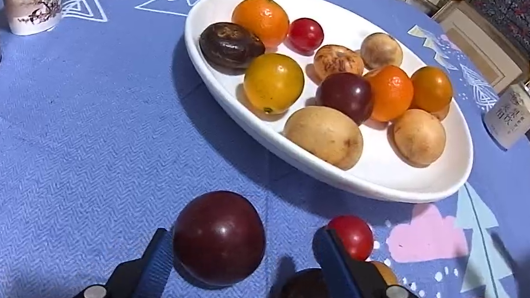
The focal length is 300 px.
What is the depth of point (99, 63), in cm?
19.1
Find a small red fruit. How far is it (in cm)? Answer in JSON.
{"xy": [351, 237], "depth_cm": 13.7}
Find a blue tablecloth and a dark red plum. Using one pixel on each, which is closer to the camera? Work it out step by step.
Blue tablecloth: at (30, 171), depth ≈ 13.0 cm
Dark red plum: at (219, 238), depth ≈ 10.1 cm
Compare the depths: 10.1 < 13.0
Closer to the camera: dark red plum
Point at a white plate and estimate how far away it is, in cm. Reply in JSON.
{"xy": [423, 180], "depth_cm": 18.9}
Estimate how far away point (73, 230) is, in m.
0.12
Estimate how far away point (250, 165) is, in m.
0.17
